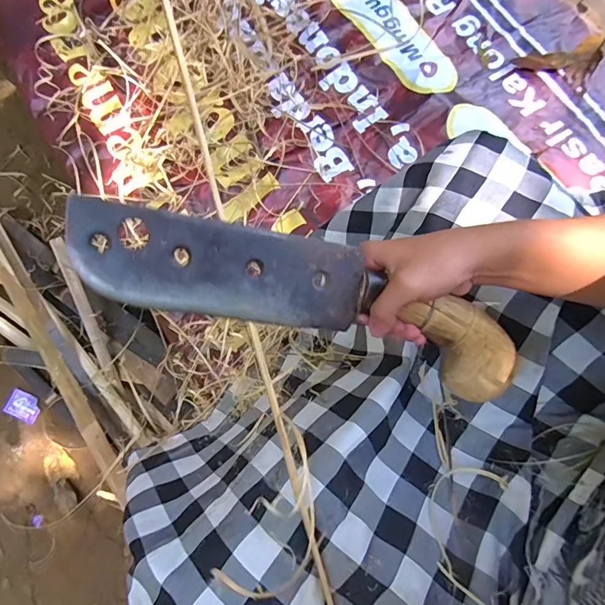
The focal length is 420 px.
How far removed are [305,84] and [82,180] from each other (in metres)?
0.391

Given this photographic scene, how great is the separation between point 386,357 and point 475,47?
1.956 ft

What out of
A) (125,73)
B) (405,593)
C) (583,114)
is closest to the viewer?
(405,593)

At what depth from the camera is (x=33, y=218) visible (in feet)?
3.490

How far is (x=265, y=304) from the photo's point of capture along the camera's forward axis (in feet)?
1.039

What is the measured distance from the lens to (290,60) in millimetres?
671

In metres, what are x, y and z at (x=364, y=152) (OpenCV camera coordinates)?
(0.098, -0.240, 0.665)

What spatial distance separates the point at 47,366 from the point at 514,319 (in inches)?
34.65

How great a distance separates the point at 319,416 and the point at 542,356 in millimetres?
220

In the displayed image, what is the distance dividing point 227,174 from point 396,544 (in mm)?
525

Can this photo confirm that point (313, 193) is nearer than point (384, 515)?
No

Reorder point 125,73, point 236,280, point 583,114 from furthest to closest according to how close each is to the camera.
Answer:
point 583,114, point 125,73, point 236,280

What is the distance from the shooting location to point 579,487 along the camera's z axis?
342mm

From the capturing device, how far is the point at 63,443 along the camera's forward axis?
97.3 cm

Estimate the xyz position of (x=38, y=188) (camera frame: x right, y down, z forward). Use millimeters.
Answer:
(-704, -305, 1096)

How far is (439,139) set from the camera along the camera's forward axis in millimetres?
660

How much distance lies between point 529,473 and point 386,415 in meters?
0.135

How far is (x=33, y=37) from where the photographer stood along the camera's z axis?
686 mm

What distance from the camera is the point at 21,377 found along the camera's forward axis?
0.995 m

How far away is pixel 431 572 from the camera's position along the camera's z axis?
358 millimetres

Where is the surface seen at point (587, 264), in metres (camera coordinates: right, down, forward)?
(0.220, -0.029, 0.328)

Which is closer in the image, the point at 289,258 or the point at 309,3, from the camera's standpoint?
the point at 289,258

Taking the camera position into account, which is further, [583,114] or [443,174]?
[583,114]
